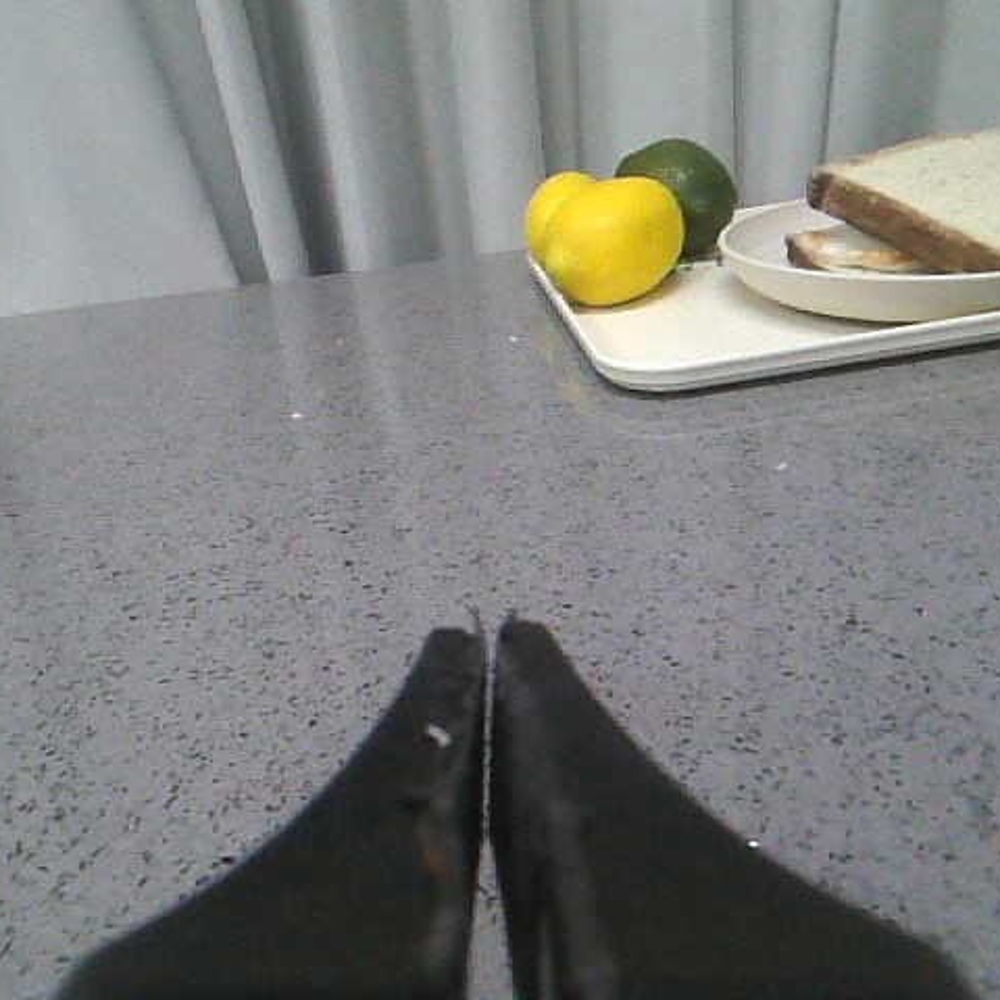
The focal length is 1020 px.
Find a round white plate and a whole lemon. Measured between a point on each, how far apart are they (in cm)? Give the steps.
Round white plate: at (755, 238), depth ≈ 55.6 cm
Whole lemon: at (615, 230), depth ≈ 50.8 cm
Gap in the image plane ≈ 8.2 cm
Depth gap = 55.6 − 50.8 = 4.8 cm
Distance = √(gap in the image plane² + depth gap²) = √(8.2² + 4.8²) = 9.5 cm
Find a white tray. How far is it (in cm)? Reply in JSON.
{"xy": [703, 332], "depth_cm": 48.4}
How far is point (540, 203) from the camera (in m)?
0.590
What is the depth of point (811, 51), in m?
0.670
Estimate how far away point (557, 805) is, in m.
0.079
